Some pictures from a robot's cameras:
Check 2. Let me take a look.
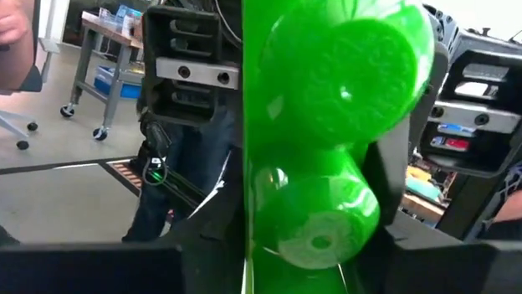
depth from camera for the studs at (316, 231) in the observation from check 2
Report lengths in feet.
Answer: 0.2 ft.
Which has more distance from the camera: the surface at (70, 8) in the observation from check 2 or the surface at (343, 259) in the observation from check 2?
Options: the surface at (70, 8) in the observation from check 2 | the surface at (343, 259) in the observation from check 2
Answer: the surface at (70, 8) in the observation from check 2
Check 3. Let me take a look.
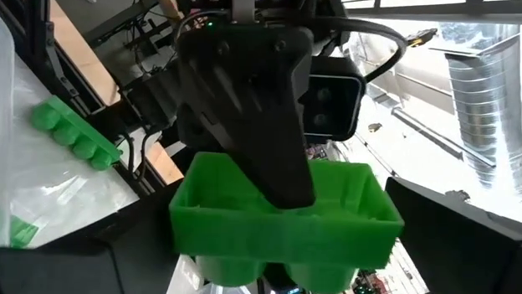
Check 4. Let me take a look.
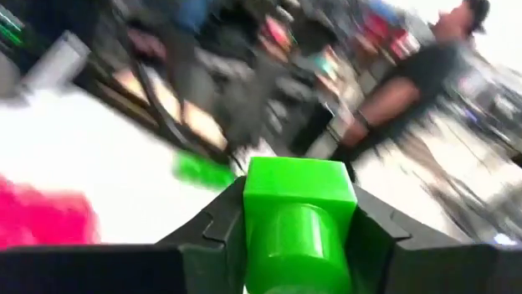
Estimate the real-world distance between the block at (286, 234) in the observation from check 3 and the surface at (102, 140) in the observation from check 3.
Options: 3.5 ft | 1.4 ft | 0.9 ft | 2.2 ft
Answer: 1.4 ft
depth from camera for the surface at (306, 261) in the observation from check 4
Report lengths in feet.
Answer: 0.2 ft.
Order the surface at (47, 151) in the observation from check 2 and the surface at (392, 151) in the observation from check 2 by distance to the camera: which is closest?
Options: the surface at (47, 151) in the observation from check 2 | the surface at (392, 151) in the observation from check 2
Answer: the surface at (392, 151) in the observation from check 2
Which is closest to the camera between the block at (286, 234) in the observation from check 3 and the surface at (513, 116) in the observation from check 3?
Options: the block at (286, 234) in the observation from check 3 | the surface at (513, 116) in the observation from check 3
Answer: the block at (286, 234) in the observation from check 3
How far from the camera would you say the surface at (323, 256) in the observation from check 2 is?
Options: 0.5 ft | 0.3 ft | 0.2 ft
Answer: 0.2 ft
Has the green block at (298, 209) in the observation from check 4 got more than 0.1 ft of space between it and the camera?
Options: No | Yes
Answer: Yes
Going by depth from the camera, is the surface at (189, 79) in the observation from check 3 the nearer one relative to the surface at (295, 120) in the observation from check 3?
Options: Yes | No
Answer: No
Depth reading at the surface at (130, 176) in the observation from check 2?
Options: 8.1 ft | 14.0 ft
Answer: 8.1 ft
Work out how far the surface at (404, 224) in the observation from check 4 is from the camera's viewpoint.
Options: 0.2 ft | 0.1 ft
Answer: 0.2 ft
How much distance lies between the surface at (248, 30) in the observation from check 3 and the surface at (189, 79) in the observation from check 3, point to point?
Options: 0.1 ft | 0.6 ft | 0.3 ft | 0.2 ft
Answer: 0.1 ft
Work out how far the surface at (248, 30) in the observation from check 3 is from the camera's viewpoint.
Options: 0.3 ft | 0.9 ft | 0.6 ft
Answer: 0.3 ft
